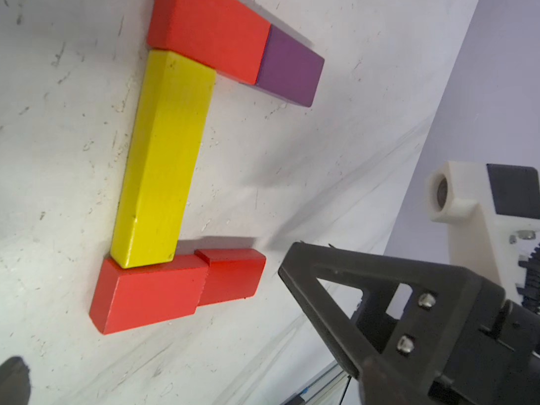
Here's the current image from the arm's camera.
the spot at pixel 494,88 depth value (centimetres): 52.0
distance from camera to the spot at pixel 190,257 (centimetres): 18.7
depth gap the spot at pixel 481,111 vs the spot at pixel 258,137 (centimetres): 31.6
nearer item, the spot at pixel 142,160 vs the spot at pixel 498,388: spot at pixel 142,160
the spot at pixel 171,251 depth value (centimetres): 16.1
